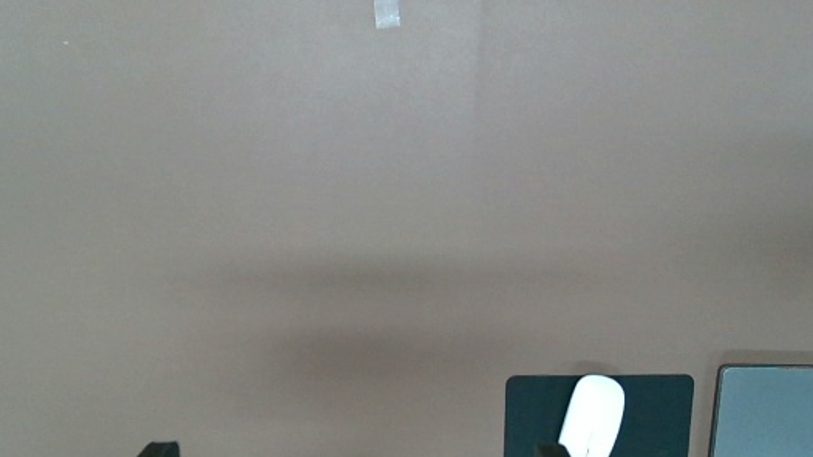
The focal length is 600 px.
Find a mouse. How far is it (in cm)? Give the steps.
Pixel: (592, 419)
Edges: (566, 415), (618, 430)
Size in pixels = √((618 - 566)² + (430 - 415)²) = 54 px
Real size ≈ 5.9 cm
Depth = focal length · real size / size in pixels = 600 · 5.9 / 54 = 65.6 cm
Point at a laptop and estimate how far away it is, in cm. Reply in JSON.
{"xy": [798, 454], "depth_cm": 66.9}
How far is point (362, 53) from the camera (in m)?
0.599
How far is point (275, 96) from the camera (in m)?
0.607
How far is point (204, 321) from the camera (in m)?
0.652
